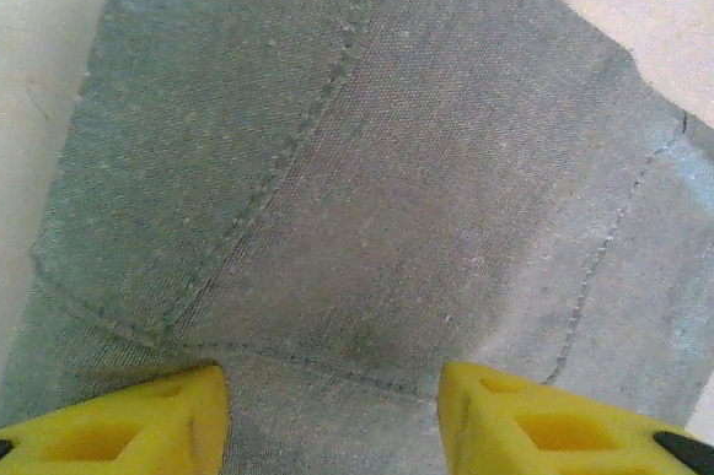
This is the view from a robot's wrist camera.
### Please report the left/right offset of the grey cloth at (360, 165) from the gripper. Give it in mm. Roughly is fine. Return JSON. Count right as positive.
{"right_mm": 8}

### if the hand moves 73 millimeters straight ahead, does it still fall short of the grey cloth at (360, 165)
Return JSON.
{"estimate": false}

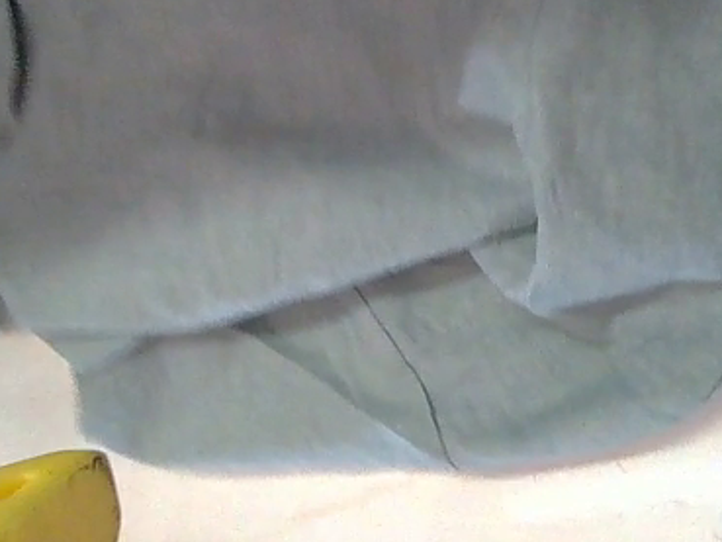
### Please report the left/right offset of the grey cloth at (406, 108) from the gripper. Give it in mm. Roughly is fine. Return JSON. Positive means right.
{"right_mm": -8}

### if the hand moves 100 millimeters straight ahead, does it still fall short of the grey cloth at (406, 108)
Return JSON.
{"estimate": true}

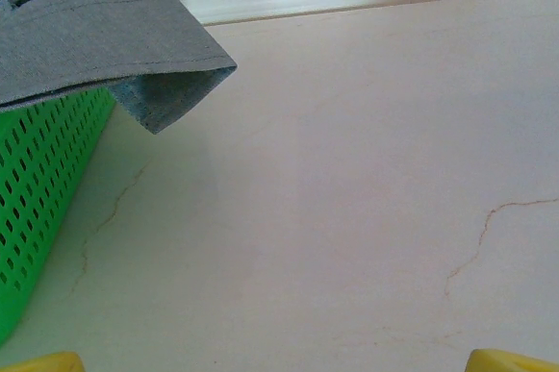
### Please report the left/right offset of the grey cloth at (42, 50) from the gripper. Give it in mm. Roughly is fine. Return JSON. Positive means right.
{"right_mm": -83}

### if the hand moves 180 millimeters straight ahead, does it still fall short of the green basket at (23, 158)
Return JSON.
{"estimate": false}

